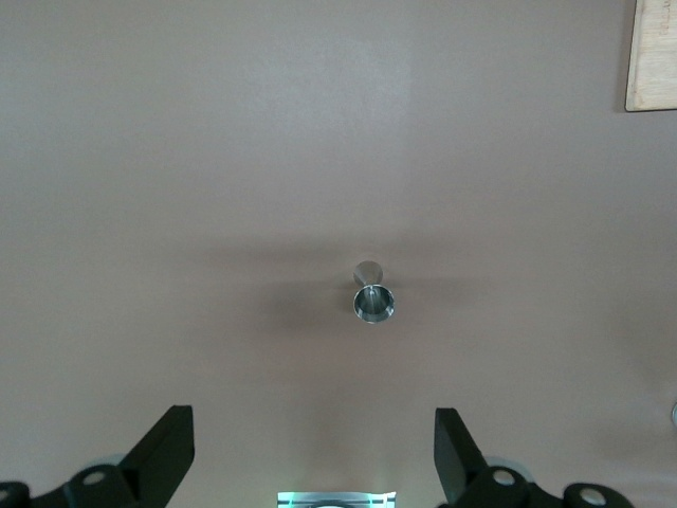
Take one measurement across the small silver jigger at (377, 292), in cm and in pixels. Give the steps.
Real size ~ 4.2 cm
Edges: (357, 292), (390, 292)
Apparent size = 390 - 357 = 33 px
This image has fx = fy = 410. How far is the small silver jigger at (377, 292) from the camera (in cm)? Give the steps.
Distance from the camera = focal length * real size / apparent size = 410 * 4.2 / 33 = 52.2 cm
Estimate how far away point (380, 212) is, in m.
0.561
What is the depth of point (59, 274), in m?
0.578
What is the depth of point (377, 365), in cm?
62.3
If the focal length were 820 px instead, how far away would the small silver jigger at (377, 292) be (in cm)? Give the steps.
Distance from the camera = focal length * real size / apparent size = 820 * 4.2 / 33 = 104.4 cm
